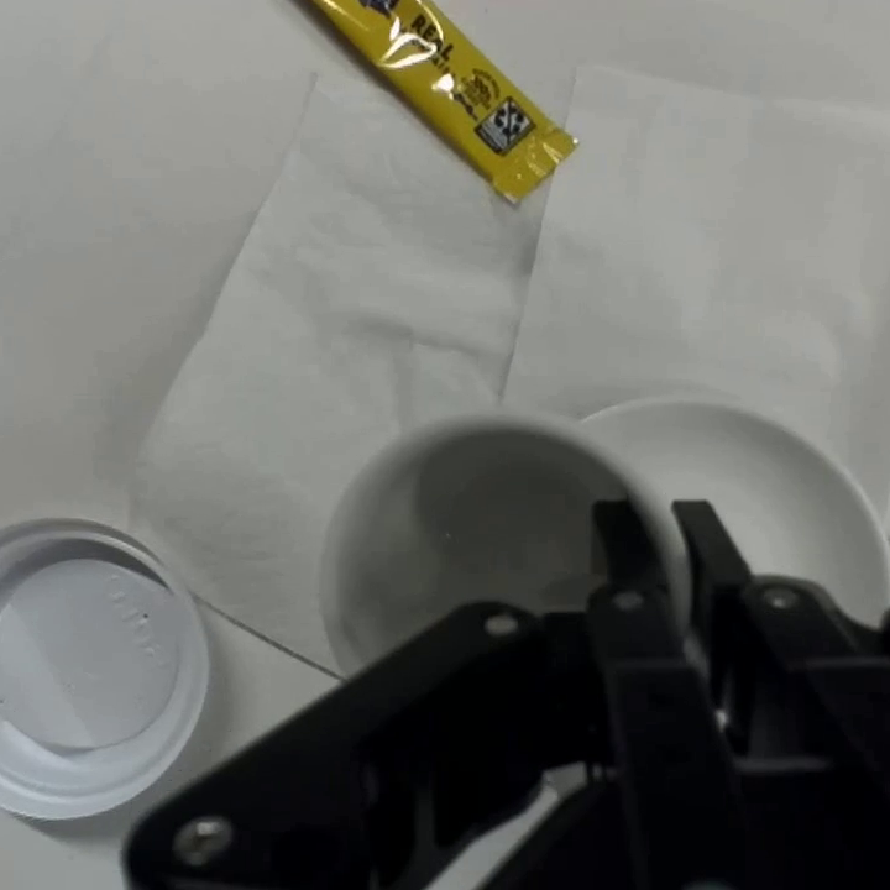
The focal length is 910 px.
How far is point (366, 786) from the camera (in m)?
0.09
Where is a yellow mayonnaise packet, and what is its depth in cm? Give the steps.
Location: (453, 84)
Edges: (413, 107), (473, 46)
Apparent span = √((473 − 413)² + (107 − 46)²) = 86 px
Real span ≈ 2.6 cm
Distance from the camera = focal length × real span ÷ apparent span = 910 × 2.6 ÷ 86 = 27.5 cm
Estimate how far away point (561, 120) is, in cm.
28.1
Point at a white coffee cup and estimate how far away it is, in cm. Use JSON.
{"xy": [464, 514], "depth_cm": 20.5}
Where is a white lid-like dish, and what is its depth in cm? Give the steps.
Location: (62, 653)
Edges: (13, 811), (110, 530)
Apparent span = √((110 − 13)² + (811 − 530)²) = 297 px
Real span ≈ 9.3 cm
Distance from the camera = focal length × real span ÷ apparent span = 910 × 9.3 ÷ 297 = 28.5 cm
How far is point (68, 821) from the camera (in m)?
0.30
